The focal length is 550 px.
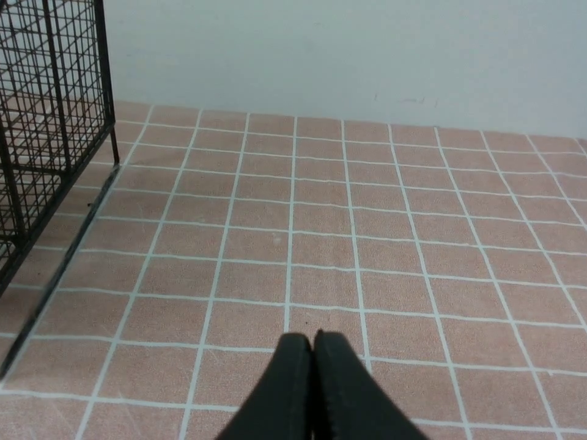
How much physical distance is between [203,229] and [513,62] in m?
0.344

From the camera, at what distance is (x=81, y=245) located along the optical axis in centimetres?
39.0

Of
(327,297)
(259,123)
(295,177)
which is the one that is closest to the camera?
(327,297)

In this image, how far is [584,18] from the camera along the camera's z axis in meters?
0.512

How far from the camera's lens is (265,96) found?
22.54 inches

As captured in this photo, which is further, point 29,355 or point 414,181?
point 414,181

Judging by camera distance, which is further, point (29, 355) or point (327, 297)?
point (327, 297)

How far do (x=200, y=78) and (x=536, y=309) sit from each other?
0.381 meters

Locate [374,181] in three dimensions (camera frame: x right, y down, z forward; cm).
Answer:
(7.1, -3.4, 48.7)

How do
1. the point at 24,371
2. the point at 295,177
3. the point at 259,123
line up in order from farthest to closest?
1. the point at 259,123
2. the point at 295,177
3. the point at 24,371

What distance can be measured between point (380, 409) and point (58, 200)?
1.055ft

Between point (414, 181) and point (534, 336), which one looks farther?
point (414, 181)

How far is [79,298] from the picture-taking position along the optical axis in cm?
34.7

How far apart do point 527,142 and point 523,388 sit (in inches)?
13.00

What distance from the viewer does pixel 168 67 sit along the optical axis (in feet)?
1.834

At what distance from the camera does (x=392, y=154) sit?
52.8 cm

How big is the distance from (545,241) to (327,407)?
1.278 feet

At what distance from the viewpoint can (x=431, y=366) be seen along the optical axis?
0.317 m

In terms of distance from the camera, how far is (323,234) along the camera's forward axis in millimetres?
417

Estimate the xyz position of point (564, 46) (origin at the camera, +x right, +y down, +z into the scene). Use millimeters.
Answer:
(255, -163, 527)

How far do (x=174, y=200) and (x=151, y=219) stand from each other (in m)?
0.030

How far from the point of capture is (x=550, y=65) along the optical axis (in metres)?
0.539

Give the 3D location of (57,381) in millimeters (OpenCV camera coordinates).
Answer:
(-125, 86, 294)
